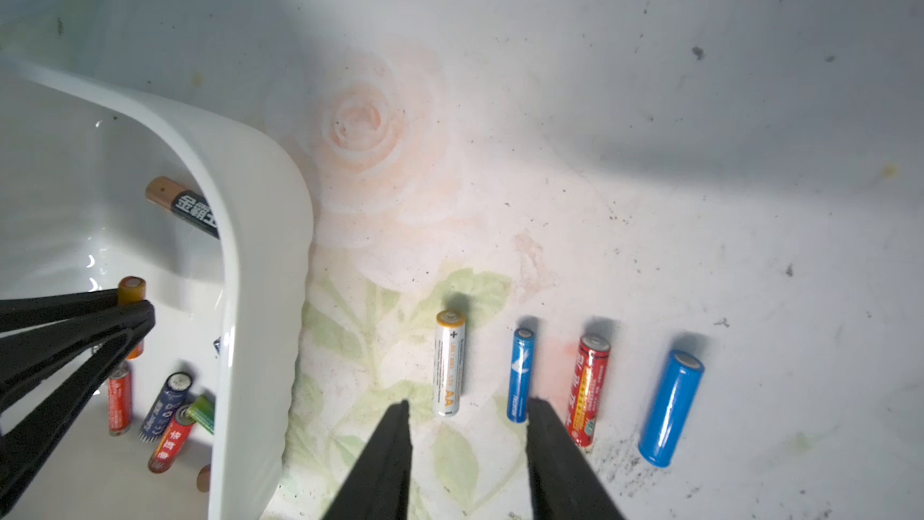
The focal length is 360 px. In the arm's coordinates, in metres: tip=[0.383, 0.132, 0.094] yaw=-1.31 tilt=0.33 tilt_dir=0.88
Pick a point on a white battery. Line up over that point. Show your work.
White battery: at (449, 361)
Going straight down, the gripper lands at: (493, 285)
Error right in the picture ≈ -0.019 m
Error up in the picture ≈ -0.032 m
Picture right, in the arm's axes = (cos(yaw), sin(yaw)) = (cos(-1.31), sin(-1.31)) = (0.258, -0.966)
Picture up, in the arm's axes = (-sin(yaw), cos(yaw)) = (0.966, 0.258)
Move = error right × picture right + error up × picture up = -0.019 × (0.258, -0.966) + (-0.032) × (0.966, 0.258) = (-0.036, 0.010) m
Goal = tip + move = (0.383, 0.132) + (-0.036, 0.010) = (0.347, 0.142) m
Length of the move = √((-0.036)² + 0.010²) = 0.037 m
Lined up to begin with (within 0.02 m)? 0.037 ≥ 0.02, so no
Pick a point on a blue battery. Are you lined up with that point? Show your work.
Blue battery: at (685, 369)
Going straight down, the gripper lands at: (493, 285)
Error right in the picture ≈ 0.084 m
Error up in the picture ≈ -0.024 m
Picture right, in the arm's axes = (cos(yaw), sin(yaw)) = (cos(-1.31), sin(-1.31)) = (0.258, -0.966)
Picture up, in the arm's axes = (-sin(yaw), cos(yaw)) = (0.966, 0.258)
Move = error right × picture right + error up × picture up = 0.084 × (0.258, -0.966) + (-0.024) × (0.966, 0.258) = (-0.002, -0.087) m
Goal = tip + move = (0.383, 0.132) + (-0.002, -0.087) = (0.381, 0.045) m
Length of the move = √((-0.002)² + (-0.087)²) = 0.087 m
Lined up (within 0.02 m)? 0.087 ≥ 0.02, so no
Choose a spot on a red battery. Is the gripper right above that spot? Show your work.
Red battery: at (591, 358)
Going straight down, the gripper lands at: (493, 285)
Error right in the picture ≈ 0.045 m
Error up in the picture ≈ -0.024 m
Picture right, in the arm's axes = (cos(yaw), sin(yaw)) = (cos(-1.31), sin(-1.31)) = (0.258, -0.966)
Picture up, in the arm's axes = (-sin(yaw), cos(yaw)) = (0.966, 0.258)
Move = error right × picture right + error up × picture up = 0.045 × (0.258, -0.966) + (-0.024) × (0.966, 0.258) = (-0.012, -0.050) m
Goal = tip + move = (0.383, 0.132) + (-0.012, -0.050) = (0.371, 0.082) m
Length of the move = √((-0.012)² + (-0.050)²) = 0.051 m
Lined up (within 0.02 m)? 0.051 ≥ 0.02, so no
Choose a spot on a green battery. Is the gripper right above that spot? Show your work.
Green battery: at (202, 409)
Going straight down, the gripper lands at: (493, 285)
Error right in the picture ≈ -0.172 m
Error up in the picture ≈ -0.085 m
Picture right, in the arm's axes = (cos(yaw), sin(yaw)) = (cos(-1.31), sin(-1.31)) = (0.258, -0.966)
Picture up, in the arm's axes = (-sin(yaw), cos(yaw)) = (0.966, 0.258)
Move = error right × picture right + error up × picture up = -0.172 × (0.258, -0.966) + (-0.085) × (0.966, 0.258) = (-0.126, 0.144) m
Goal = tip + move = (0.383, 0.132) + (-0.126, 0.144) = (0.257, 0.276) m
Length of the move = √((-0.126)² + 0.144²) = 0.191 m
Lined up (within 0.02 m)? 0.191 ≥ 0.02, so no
